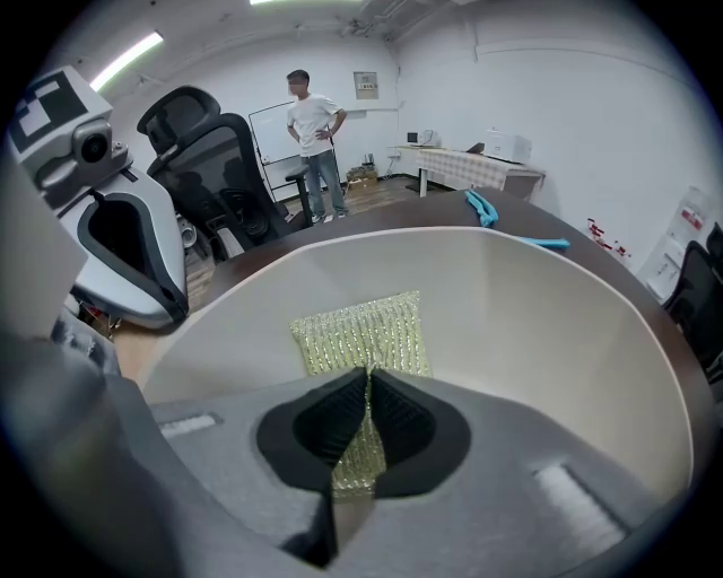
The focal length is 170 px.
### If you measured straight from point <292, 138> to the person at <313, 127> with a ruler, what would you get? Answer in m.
1.218 m

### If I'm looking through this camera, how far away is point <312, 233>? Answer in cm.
32.6 cm

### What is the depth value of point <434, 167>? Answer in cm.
151.4 cm

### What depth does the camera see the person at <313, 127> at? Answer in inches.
55.9 in

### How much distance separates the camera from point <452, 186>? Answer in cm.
248.5 cm

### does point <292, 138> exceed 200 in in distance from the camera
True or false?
false

